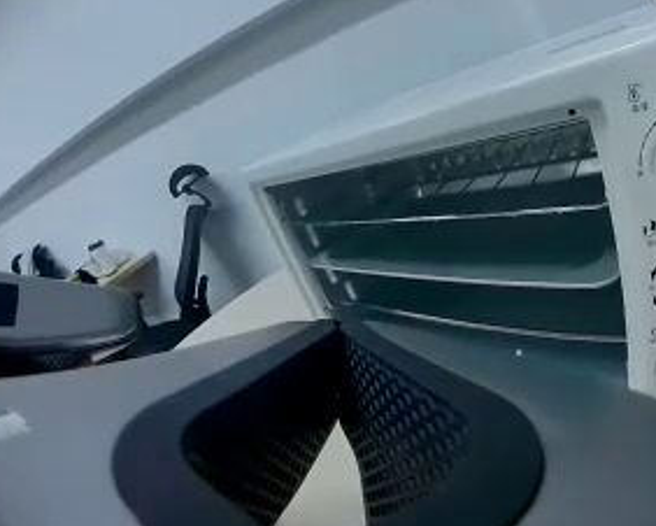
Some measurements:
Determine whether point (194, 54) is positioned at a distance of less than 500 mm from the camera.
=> No.
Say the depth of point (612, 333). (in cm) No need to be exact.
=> About 24 cm.
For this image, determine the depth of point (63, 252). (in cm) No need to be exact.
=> I'd say 219 cm.
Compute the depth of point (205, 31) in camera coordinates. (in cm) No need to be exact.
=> 109 cm from the camera.
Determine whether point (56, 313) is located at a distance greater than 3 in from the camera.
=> Yes.
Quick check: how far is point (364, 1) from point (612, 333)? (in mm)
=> Around 1253 mm.
